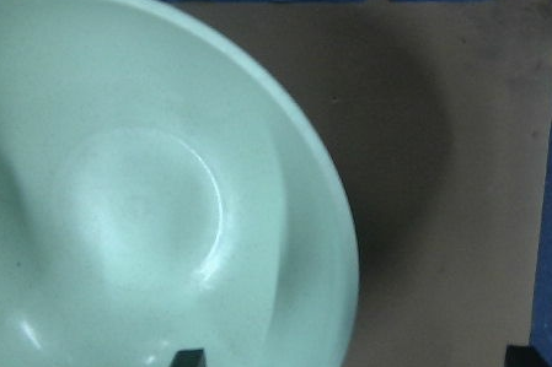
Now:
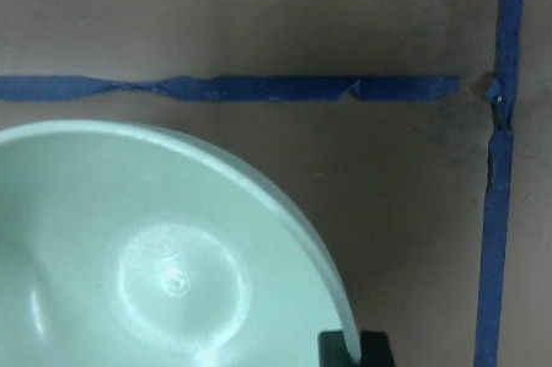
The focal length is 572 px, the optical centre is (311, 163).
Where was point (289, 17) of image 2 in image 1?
out of view
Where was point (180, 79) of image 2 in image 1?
out of view
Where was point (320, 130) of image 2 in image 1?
[339, 41]
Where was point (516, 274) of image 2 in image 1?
out of view
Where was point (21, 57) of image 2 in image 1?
out of view
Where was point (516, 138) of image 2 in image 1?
out of view
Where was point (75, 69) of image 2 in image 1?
out of view
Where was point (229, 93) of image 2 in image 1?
out of view
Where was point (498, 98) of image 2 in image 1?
out of view
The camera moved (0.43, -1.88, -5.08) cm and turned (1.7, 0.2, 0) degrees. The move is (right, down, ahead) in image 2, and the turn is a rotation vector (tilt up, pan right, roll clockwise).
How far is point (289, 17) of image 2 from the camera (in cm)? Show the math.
Same point in image 1: out of view, so can't triangulate
Depth: about 21.7 cm
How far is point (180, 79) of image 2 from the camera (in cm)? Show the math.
Same point in image 1: out of view, so can't triangulate
Depth: about 22.2 cm
